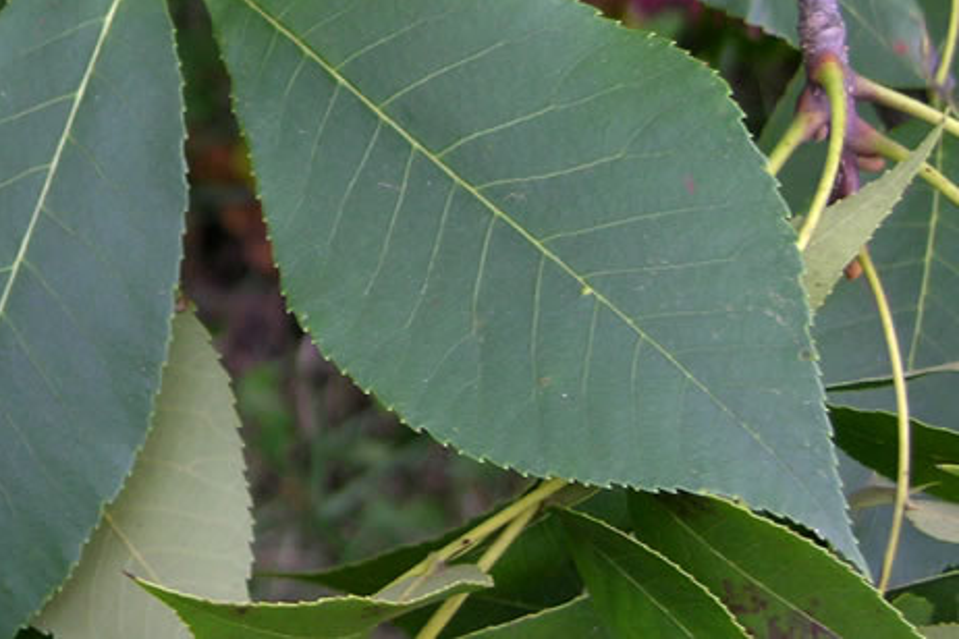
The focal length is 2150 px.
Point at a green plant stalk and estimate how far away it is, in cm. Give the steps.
Location: (899, 415)
Opposite edges: (866, 249), (887, 586)
Size in the image = √((887 − 866)² + (586 − 249)²) = 338 px
Real size ≈ 6.1 cm
Distance from the camera = focal length × real size ÷ size in the image = 2150 × 6.1 ÷ 338 = 38.8 cm
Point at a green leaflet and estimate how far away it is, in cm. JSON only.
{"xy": [526, 231], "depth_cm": 37.4}
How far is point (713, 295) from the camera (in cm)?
36.5
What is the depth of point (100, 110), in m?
0.395
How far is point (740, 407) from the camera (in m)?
0.357
